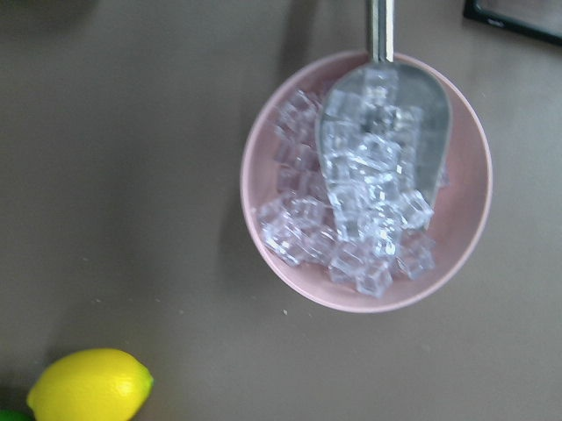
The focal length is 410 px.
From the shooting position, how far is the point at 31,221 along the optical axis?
0.350 meters

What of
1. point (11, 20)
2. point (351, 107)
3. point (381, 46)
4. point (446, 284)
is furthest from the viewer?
point (446, 284)

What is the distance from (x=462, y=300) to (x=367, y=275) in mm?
169

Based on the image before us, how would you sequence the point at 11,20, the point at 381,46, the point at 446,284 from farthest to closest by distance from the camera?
the point at 446,284, the point at 11,20, the point at 381,46

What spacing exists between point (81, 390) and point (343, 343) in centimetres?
23.8

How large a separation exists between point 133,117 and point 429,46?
0.985ft

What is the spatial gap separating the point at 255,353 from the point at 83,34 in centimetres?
33.0

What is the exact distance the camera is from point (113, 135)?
36.0 centimetres

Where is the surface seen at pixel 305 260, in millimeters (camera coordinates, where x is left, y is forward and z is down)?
(-21, 362, 45)

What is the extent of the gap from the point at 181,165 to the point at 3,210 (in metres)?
0.153

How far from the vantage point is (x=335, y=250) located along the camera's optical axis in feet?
1.093

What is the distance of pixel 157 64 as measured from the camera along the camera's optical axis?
364 millimetres

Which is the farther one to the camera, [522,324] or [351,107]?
[522,324]

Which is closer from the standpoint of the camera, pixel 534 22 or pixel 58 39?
pixel 58 39

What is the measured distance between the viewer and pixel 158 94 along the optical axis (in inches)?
14.38

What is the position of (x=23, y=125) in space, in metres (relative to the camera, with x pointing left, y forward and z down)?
(0.221, 0.345, -0.071)

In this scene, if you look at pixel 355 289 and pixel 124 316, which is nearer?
pixel 355 289

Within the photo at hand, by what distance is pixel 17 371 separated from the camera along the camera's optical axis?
353 mm

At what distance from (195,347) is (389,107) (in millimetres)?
275

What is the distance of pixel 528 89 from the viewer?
17.20 inches

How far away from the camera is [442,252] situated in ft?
1.127

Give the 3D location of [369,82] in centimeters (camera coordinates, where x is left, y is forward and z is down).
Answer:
(-6.5, 30.4, -9.5)

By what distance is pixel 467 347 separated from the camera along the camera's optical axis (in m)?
0.437
